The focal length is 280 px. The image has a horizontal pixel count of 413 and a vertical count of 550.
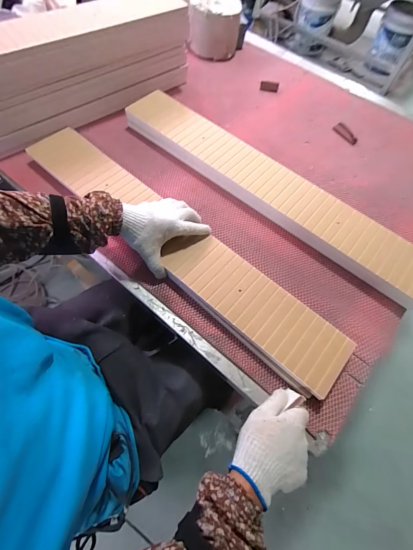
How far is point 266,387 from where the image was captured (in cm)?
46.0

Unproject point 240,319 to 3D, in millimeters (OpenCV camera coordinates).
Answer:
(57, 75, 476)

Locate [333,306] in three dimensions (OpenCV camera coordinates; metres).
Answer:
(0.241, 0.060, 0.536)

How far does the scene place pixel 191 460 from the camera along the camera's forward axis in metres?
0.932

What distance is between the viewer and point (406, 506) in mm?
981

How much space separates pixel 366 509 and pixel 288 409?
1.006m

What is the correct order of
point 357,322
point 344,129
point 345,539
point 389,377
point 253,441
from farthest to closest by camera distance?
point 389,377 > point 345,539 > point 344,129 > point 357,322 > point 253,441

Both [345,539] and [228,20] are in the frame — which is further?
[345,539]

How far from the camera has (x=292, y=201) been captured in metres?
0.581

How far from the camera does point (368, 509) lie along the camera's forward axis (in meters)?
1.012

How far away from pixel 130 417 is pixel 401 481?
3.663 ft

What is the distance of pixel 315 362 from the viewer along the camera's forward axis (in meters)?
0.451

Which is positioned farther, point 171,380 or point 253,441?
point 171,380

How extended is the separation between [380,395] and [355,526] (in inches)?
18.89

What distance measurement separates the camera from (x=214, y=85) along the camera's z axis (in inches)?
32.97

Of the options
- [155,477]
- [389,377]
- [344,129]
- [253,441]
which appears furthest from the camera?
[389,377]

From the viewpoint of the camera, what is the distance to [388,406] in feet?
3.816

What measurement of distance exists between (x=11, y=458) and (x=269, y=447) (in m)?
0.274

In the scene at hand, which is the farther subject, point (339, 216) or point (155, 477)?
point (339, 216)

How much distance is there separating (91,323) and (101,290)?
3.07 inches

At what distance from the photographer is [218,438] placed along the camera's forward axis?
987 mm

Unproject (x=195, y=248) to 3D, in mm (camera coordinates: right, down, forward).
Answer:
(-21, -50, 535)

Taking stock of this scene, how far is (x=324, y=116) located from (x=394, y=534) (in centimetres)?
136.4
